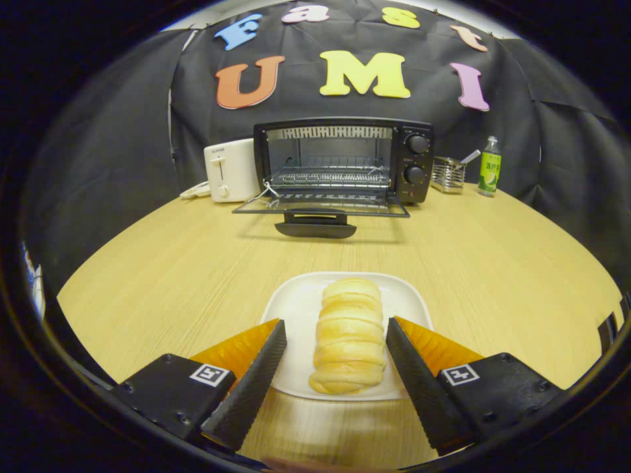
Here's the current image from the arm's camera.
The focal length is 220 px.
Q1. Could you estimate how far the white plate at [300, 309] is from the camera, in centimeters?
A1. About 17.8 cm

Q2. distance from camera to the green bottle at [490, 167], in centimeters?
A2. About 41.7 cm

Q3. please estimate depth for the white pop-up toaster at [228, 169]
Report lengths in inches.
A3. About 16.2 in

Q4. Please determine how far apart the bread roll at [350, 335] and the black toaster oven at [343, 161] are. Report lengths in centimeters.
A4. About 51.4 cm

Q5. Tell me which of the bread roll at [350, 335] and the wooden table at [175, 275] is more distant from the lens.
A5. The wooden table

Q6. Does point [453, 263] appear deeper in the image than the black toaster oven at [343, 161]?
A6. No

